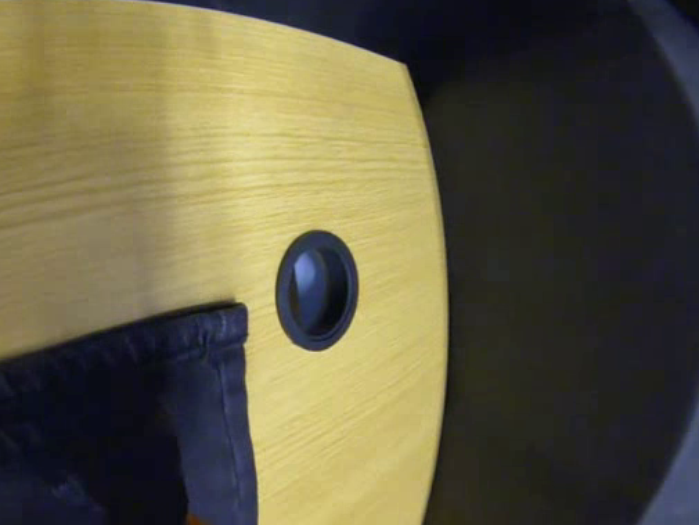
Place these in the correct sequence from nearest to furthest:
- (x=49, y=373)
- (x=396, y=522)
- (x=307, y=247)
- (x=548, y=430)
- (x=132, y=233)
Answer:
(x=49, y=373), (x=132, y=233), (x=307, y=247), (x=548, y=430), (x=396, y=522)

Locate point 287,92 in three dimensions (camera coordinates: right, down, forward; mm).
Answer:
(-22, -90, 194)

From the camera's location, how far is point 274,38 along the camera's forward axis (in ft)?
0.627

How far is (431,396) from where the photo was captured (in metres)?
0.320

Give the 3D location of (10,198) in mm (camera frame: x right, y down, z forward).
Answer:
(-91, -25, 97)

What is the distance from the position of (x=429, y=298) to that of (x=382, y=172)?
102 millimetres

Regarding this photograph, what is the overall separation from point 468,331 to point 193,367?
0.716 feet

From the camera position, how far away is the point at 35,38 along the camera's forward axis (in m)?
0.101

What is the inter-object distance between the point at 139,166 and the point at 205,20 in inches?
3.47

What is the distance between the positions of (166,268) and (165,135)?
54 millimetres

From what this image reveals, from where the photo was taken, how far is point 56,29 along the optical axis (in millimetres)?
107

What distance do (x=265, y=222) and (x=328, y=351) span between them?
8.0 centimetres

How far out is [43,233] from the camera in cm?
10.5

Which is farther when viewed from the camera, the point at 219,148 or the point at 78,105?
the point at 219,148

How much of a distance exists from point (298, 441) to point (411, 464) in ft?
0.508

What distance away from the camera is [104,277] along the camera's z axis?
0.397ft

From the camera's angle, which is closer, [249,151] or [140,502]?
[140,502]

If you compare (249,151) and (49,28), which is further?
(249,151)

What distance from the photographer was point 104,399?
0.109 m

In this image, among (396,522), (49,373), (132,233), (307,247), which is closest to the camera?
(49,373)

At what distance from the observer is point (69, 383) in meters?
0.101

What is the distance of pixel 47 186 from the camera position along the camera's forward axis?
4.19 inches

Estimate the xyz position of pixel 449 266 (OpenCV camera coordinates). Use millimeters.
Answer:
(72, 1, 313)
